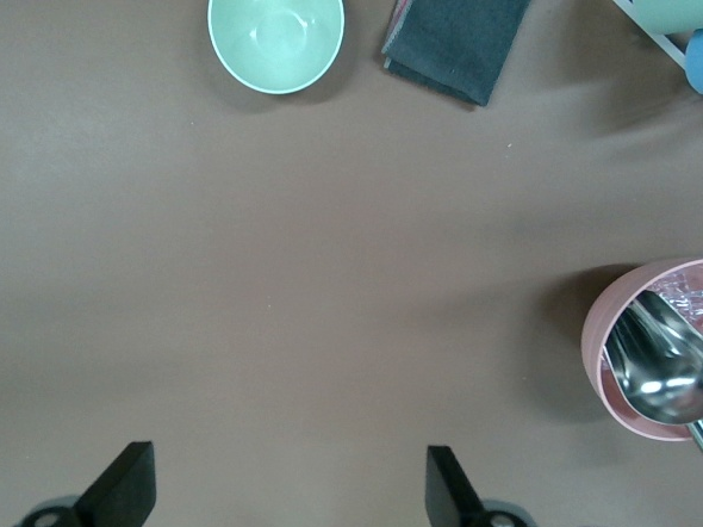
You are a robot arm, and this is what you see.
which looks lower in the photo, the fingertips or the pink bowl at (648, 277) In the photo, the fingertips appear lower than the pink bowl at (648, 277).
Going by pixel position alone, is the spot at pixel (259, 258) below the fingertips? No.
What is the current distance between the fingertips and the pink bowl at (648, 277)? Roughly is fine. The fingertips are 17 in from the pink bowl at (648, 277).
